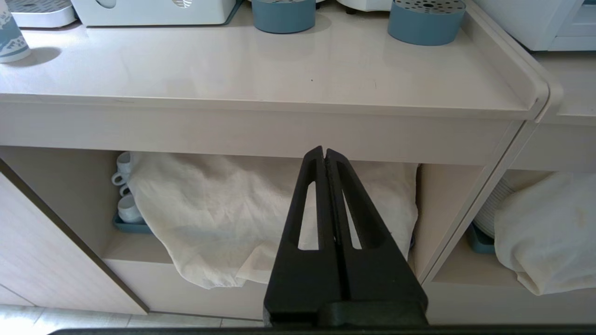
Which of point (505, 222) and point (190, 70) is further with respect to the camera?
point (505, 222)

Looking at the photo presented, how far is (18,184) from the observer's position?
0.56 m

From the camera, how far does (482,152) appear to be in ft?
1.41

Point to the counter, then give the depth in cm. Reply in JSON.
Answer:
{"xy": [261, 74], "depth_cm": 44.0}

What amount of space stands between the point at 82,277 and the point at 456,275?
0.98m

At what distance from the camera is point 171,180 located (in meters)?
0.73

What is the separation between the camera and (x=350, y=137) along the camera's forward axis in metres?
0.42

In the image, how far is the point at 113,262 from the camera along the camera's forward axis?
0.78m

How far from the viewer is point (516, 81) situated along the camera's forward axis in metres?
0.39

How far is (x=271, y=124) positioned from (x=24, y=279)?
0.97 m

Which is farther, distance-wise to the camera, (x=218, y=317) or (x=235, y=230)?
(x=218, y=317)

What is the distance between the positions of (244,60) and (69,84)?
0.818 ft

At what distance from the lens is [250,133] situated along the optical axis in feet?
1.42

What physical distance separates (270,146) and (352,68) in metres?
0.17

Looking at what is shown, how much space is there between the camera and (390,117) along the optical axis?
1.289 feet

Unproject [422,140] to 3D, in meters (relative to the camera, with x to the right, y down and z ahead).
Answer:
(0.170, -0.040, 0.417)

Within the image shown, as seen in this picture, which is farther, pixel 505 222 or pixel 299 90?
pixel 505 222

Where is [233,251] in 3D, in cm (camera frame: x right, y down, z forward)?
(-16.6, 20.8, 77.4)
